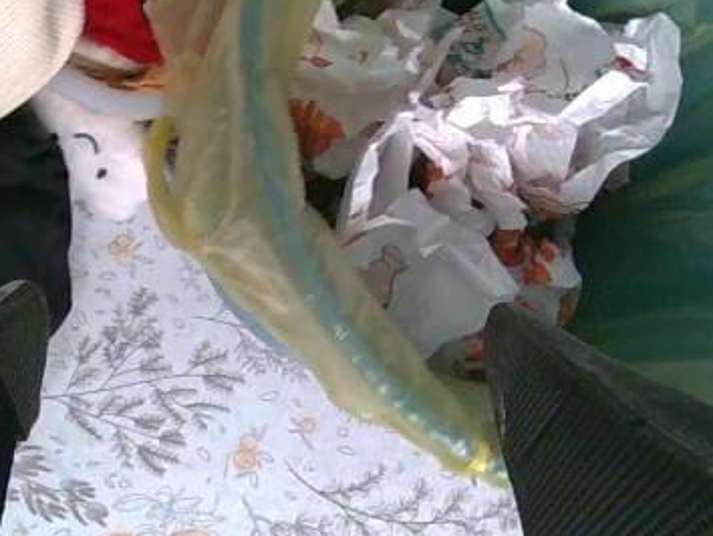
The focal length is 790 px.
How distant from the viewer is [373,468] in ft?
1.620

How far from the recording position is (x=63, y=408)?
17.02 inches

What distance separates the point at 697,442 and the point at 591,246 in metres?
0.340

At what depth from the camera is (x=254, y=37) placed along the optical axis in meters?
0.198

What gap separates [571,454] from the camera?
0.113 m

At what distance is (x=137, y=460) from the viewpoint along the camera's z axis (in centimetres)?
44.4

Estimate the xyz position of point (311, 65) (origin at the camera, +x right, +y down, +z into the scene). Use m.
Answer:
(-0.018, -0.080, 0.305)

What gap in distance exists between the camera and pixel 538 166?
13.05 inches

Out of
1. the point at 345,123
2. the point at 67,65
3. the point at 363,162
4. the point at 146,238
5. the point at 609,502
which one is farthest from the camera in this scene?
the point at 146,238

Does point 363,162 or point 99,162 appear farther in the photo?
point 99,162

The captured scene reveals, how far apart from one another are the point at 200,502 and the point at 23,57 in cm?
27.2

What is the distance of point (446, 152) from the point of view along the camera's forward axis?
0.321m

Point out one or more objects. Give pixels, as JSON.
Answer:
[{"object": "bag", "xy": [234, 134]}]

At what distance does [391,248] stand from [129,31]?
0.168 meters

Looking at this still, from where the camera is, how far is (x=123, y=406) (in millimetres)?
444

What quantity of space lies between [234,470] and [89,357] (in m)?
0.108

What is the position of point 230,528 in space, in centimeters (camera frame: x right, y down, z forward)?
(-7.4, 15.2, 45.9)

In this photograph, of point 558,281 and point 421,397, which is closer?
point 421,397
